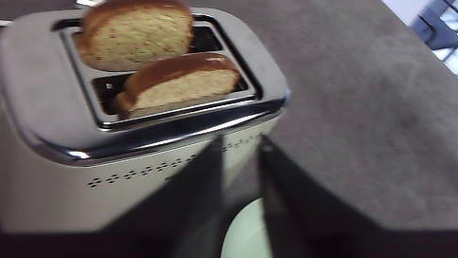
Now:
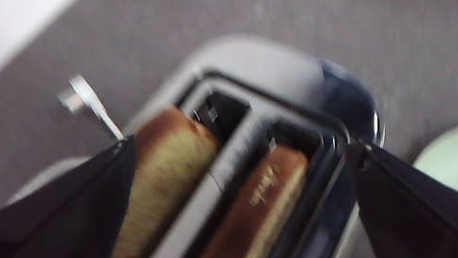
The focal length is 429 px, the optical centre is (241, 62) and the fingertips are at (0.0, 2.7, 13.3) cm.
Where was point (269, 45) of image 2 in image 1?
[254, 35]
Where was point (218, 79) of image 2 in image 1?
[214, 26]
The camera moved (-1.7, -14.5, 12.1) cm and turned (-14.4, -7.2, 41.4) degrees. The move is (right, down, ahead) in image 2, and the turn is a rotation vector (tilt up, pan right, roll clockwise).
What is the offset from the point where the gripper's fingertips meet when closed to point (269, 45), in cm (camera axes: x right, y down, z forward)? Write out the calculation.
Same point in image 1: (254, 35)
Lens distortion: small
With the camera's turn undone = (254, 35) rotated by (14.4, 7.2, -41.4) degrees = (244, -90)
Shift in y = -90 - 45 = -135 px
Pixels from centre = -90 - 62 = -152 px
Depth = (focal length * move down - pixels from centre * move ahead) / shift = (429 * (-14.5) - (-152) * 12.1) / (-135) = (-6220.5 - (-1839.2)) / (-135) = -4381.3 / (-135) = 32.5 cm
Right of the camera = (x - centre x) * depth / focal length = (269 - 241) * 32.5 / 429 = 2.1 cm
Down from the camera = (y - centre y) * depth / focal length = (45 - 62) * 32.5 / 429 = -1.3 cm
Offset = (right, down, depth) - fingertips = (2.1, -1.3, 32.5) - (0.0, 2.7, 13.3) = (2.1, -4.0, 19.2) cm
Is that point where the fingertips would close? no
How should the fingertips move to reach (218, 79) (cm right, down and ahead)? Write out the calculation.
Same point in image 1: (214, 26)
Lens distortion: small
With the camera's turn undone = (214, 26) rotated by (14.4, 7.2, -41.4) degrees = (207, -68)
Shift in y = -68 - 79 = -147 px
Pixels from centre = -68 - 62 = -130 px
Depth = (focal length * move down - pixels from centre * move ahead) / shift = (429 * (-14.5) - (-130) * 12.1) / (-147) = (-6220.5 - (-1573)) / (-147) = -4647.5 / (-147) = 31.6 cm
Right of the camera = (x - centre x) * depth / focal length = (218 - 241) * 31.6 / 429 = -1.7 cm
Down from the camera = (y - centre y) * depth / focal length = (79 - 62) * 31.6 / 429 = 1.3 cm
Offset = (right, down, depth) - fingertips = (-1.7, 1.3, 31.6) - (0.0, 2.7, 13.3) = (-1.7, -1.4, 18.3) cm
Is that point where the fingertips would close? no
